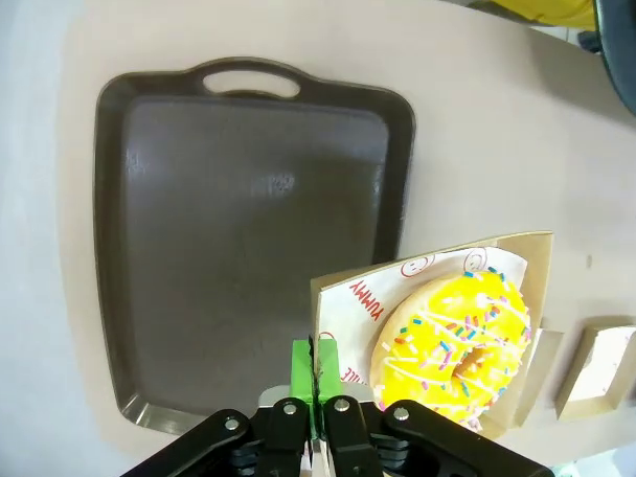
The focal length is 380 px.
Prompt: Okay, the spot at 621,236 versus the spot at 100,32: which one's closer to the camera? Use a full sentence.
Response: Between the spot at 621,236 and the spot at 100,32, the one closer to the camera is the spot at 100,32.

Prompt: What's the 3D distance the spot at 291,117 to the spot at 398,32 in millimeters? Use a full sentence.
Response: Taking depth into account, the spot at 291,117 and the spot at 398,32 are 128 mm apart.

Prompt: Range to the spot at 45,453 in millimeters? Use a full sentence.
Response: The distance between the lens and the spot at 45,453 is 523 mm.

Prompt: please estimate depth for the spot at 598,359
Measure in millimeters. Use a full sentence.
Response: The camera is separated from the spot at 598,359 by 403 mm.

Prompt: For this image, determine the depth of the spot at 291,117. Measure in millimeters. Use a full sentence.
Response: From where the picture was taken, the spot at 291,117 is about 324 mm away.

